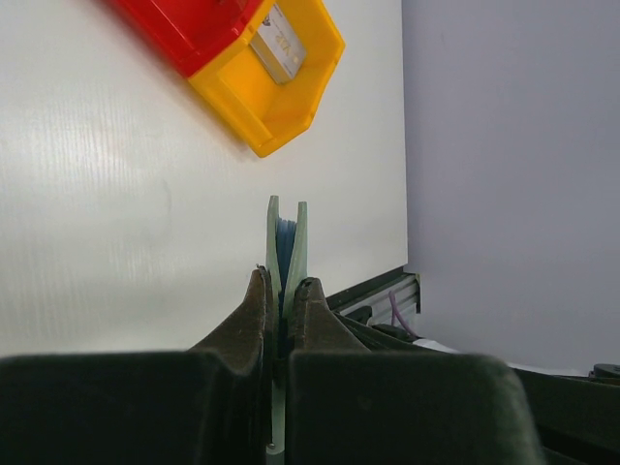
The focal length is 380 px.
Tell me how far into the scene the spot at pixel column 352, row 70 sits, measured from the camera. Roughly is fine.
25 inches.
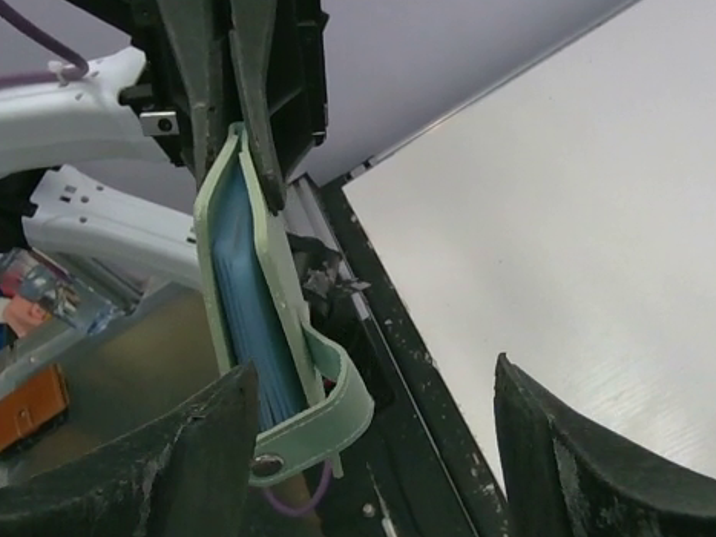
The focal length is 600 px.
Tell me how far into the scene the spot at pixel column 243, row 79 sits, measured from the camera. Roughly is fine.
8 inches.
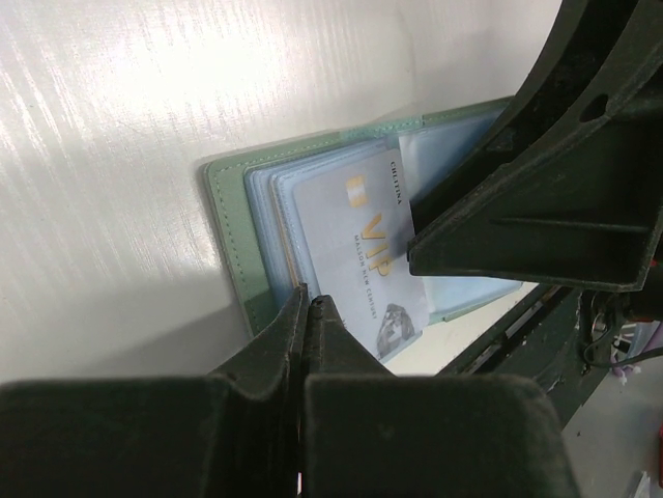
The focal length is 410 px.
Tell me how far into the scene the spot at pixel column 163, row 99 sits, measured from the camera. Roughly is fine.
5 inches.
